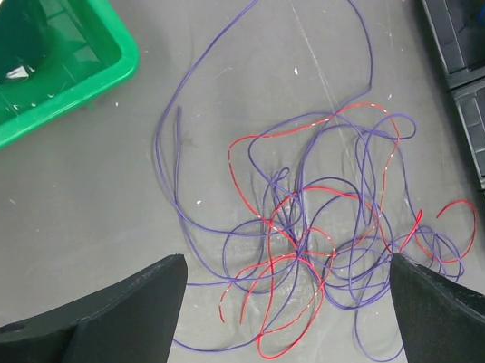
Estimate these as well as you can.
- Along the line the hand is pointing, how far ahead of the fingertips does the green tray seen at x=93, y=53 lie? A rough figure will do.
- Around 0.20m to go.
- Tell me the sideways distance I'd have to cover to line up with the green tray seen at x=93, y=53. A rough figure will do.
- 0.16m to the left to line up with the green tray seen at x=93, y=53.
